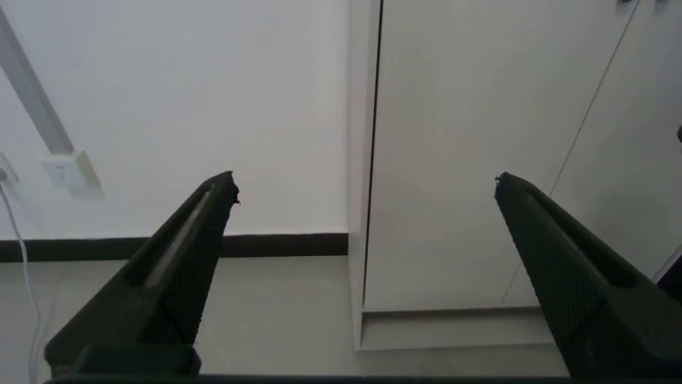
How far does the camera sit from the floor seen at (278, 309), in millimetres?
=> Estimated at 683 millimetres.
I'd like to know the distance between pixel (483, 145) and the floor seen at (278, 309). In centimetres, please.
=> The distance is about 49.9 centimetres.
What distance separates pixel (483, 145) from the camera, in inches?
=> Somewhere near 15.0 inches.
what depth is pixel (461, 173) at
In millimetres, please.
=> It's roughly 400 millimetres from the lens.
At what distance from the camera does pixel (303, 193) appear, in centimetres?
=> Estimated at 69.2 centimetres.
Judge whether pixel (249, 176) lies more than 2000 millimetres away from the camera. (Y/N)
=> N
